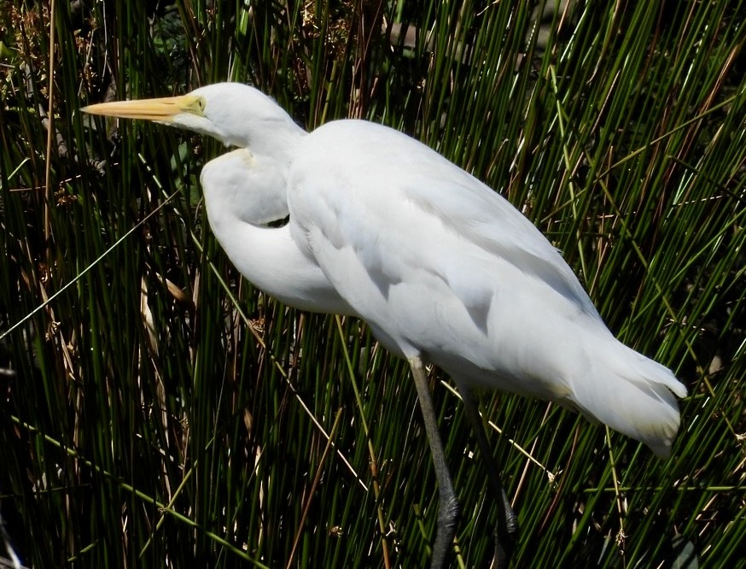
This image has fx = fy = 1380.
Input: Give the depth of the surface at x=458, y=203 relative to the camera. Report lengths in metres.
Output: 1.34 m.
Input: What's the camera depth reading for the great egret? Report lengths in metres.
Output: 1.36 m.
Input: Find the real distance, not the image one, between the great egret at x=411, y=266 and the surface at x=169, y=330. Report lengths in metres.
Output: 0.30 m.
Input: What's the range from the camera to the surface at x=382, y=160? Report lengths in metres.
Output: 1.38 m.
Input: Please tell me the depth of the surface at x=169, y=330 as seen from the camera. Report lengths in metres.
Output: 1.49 m.
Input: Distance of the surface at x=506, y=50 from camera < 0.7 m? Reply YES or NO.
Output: NO.
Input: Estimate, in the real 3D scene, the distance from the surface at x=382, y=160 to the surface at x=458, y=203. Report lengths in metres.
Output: 0.09 m.
